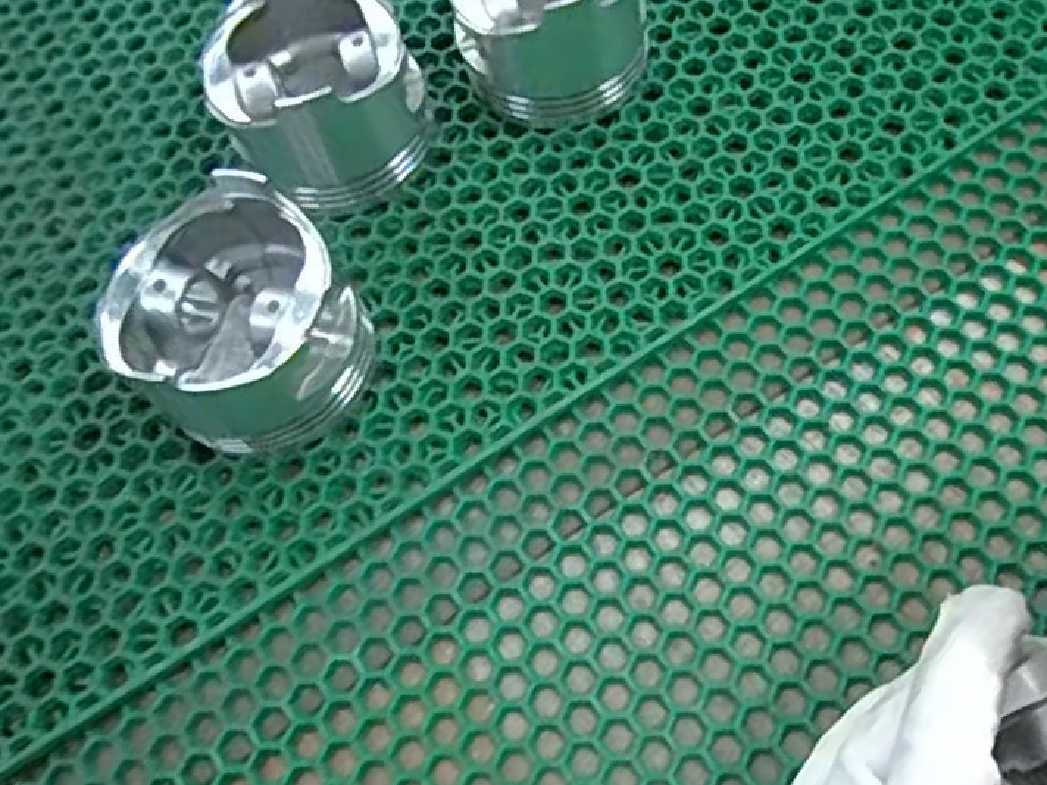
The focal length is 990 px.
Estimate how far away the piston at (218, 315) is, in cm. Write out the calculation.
Edges: (147, 230), (339, 420)
Actual span ~ 8.9 cm
Span in pixels = sqrt((339 - 147)**2 + (420 - 230)**2) = 270 px
Distance = focal length * actual span / span in pixels = 990 * 8.9 / 270 = 32.6 cm
